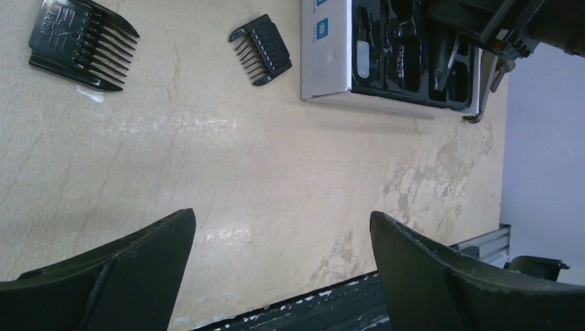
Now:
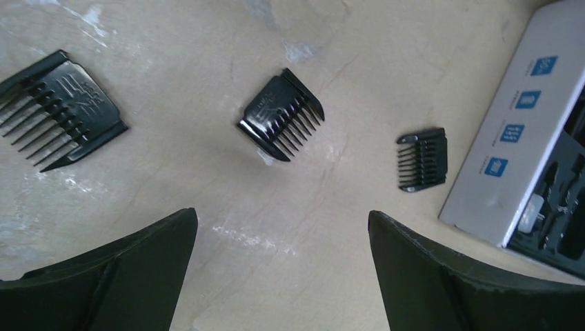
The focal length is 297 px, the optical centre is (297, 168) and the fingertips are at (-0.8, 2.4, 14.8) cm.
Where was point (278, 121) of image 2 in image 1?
[82, 46]
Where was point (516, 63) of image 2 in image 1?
out of view
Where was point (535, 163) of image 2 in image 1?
[345, 7]
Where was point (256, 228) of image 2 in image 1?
[122, 172]
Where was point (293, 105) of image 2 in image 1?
[91, 24]
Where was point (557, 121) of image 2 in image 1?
out of view
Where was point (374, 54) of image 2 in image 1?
out of view
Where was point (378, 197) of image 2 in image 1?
[238, 100]
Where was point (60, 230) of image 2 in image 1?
out of view
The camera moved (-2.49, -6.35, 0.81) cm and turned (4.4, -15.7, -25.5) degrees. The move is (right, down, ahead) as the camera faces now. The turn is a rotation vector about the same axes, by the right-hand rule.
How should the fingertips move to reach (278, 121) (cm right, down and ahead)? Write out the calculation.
Match in image 1: (82, 46)
Lens distortion: small
With the camera's turn undone = (82, 46) rotated by (-4.4, 15.7, 25.5) degrees = (245, 31)
Parallax in y = 31 − 121 = -90 px
Pixels from centre = 31 − 168 = -137 px
Depth = (focal length × move down − pixels from centre × move ahead) ÷ parallax = (297 × (-6.35) − (-137) × 0.81) ÷ (-90) = (-1885.95 − (-110.97)) ÷ (-90) = -1774.98 ÷ (-90) = 19.7 cm
Right of the camera = (x − centre x) × depth ÷ focal length = (278 − 297) × 19.7 ÷ 297 = -1.3 cm
Down from the camera = (y − centre y) × depth ÷ focal length = (121 − 168) × 19.7 ÷ 297 = -3.1 cm
From the fingertips = (right, down, depth) − fingertips = (-1.3, -3.1, 19.7) − (-0.8, 2.4, 14.8) = (-0.5, -5.5, 4.9) cm
Would the fingertips close on that exact spot? no
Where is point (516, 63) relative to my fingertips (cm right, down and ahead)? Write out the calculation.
Match in image 1: out of view, so can't triangulate
Depth ≈ 25.5 cm
Right of the camera ≈ 19.1 cm
Down from the camera ≈ -9.1 cm
From the fingertips = (right, down, depth) − fingertips = (19.1, -9.1, 25.5) − (-0.8, 2.4, 14.8) = (19.9, -11.5, 10.7) cm
Would the fingertips close on that exact spot? no
